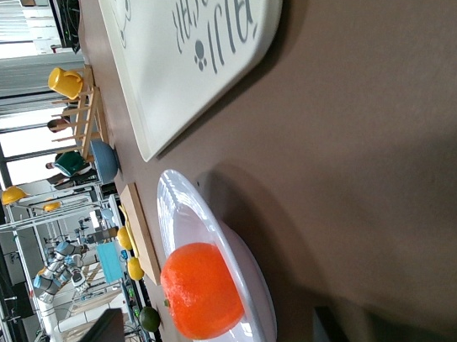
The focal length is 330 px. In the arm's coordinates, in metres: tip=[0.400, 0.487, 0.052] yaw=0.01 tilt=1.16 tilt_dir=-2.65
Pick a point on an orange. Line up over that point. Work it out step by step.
Orange: pixel (199, 289)
Going straight down, the gripper lands at: (298, 279)
Offset right in the picture ≈ -0.043 m
Offset up in the picture ≈ -0.028 m
Picture right, in the arm's axes = (cos(yaw), sin(yaw)) = (cos(0.01), sin(0.01)) = (1.000, 0.010)
Picture up, in the arm's axes = (-sin(yaw), cos(yaw)) = (-0.010, 1.000)
Move = offset right × picture right + offset up × picture up = -0.043 × (1.000, 0.010) + (-0.028) × (-0.010, 1.000) = (-0.043, -0.028) m
New position = tip + move = (0.400, 0.487) + (-0.043, -0.028) = (0.357, 0.459) m
Distance to move = √((-0.043)² + (-0.028)²) = 0.051 m
Lined up to begin with (within 0.02 m)? 0.051 ≥ 0.02, so no
